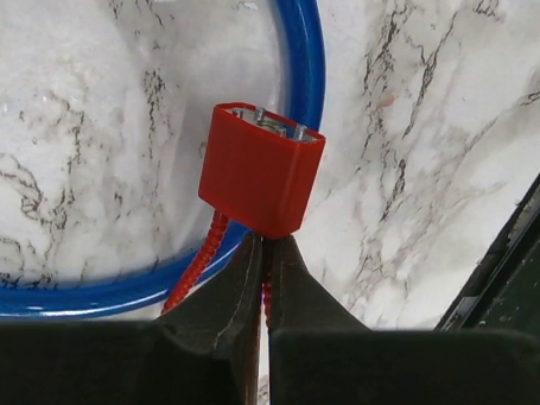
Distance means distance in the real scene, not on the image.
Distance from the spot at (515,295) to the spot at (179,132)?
Around 8.2 inches.

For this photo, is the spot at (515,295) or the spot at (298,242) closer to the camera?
The spot at (298,242).

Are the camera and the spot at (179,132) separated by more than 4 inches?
Yes.

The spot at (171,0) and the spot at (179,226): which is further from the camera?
The spot at (179,226).

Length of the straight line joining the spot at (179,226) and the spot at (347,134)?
Around 2.9 inches.

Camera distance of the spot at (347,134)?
Around 6.8 inches.

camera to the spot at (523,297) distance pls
Around 10.2 inches.

